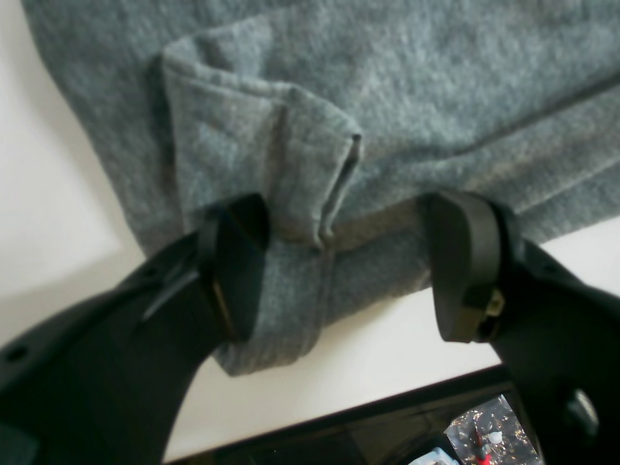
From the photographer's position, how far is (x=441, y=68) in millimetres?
107

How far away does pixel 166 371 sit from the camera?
0.256ft

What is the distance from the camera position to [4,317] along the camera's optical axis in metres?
0.169

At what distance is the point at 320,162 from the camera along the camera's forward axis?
104mm

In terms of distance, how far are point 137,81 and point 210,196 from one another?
0.121ft

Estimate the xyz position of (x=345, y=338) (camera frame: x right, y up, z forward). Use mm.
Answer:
(15, -43, 142)

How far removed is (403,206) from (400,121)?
2.9 centimetres

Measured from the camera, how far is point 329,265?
11.7 centimetres

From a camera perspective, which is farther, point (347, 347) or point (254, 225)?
point (347, 347)

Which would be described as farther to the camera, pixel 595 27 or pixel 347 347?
pixel 347 347

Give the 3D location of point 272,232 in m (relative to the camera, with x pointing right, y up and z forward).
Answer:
(-0.011, 0.000, 0.116)

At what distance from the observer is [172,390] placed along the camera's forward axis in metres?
0.080

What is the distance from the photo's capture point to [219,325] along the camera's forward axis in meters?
0.091

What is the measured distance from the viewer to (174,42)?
0.349 ft

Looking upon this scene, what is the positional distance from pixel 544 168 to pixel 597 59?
0.040 meters

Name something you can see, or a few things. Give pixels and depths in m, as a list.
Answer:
- shirt (453, 97): 0.110 m

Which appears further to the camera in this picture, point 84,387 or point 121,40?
point 121,40

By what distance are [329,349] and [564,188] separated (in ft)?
0.346
